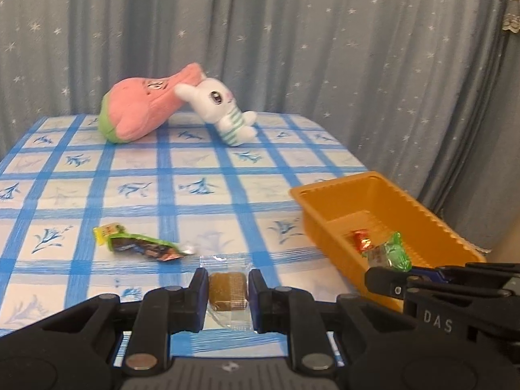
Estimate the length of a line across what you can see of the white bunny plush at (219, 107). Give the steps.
Actual span ~ 16.0 cm
Edge pixels: (197, 86), (252, 139)
Span in the image = sqrt((252 - 197)**2 + (139 - 86)**2) = 76 px
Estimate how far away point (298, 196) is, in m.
0.415
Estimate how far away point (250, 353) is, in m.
0.286
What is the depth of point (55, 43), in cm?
63.3
